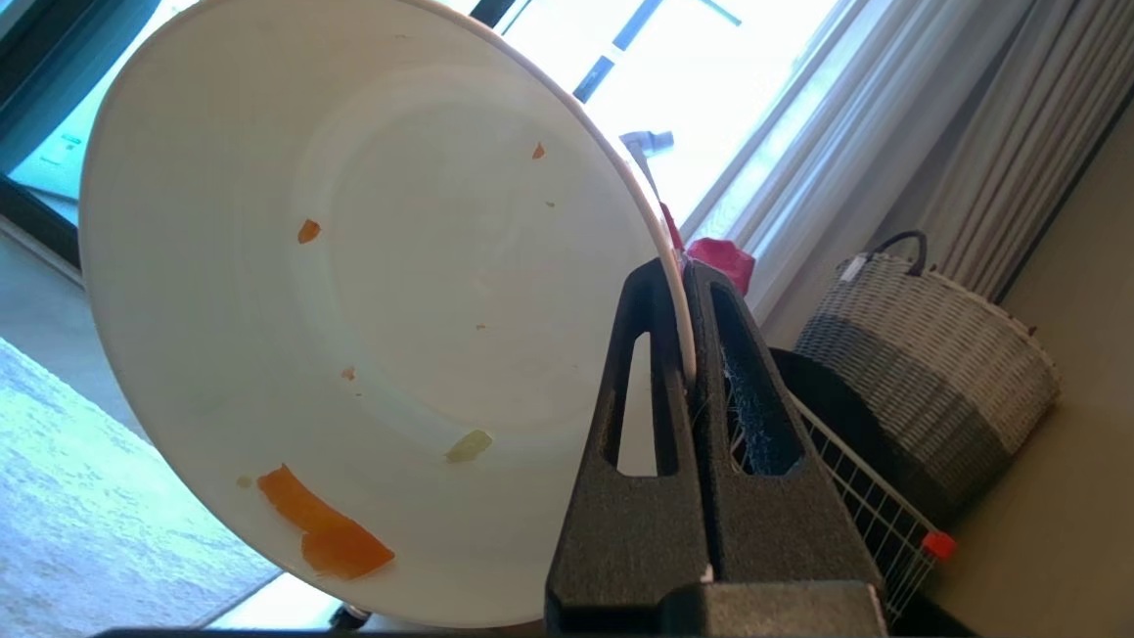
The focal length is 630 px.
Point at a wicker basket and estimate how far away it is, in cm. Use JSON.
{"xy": [950, 371], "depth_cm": 92.2}
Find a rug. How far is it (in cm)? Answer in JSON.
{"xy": [119, 555], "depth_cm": 97.1}
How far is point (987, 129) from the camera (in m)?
1.292
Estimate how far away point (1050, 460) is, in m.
0.949
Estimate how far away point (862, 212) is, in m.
1.297
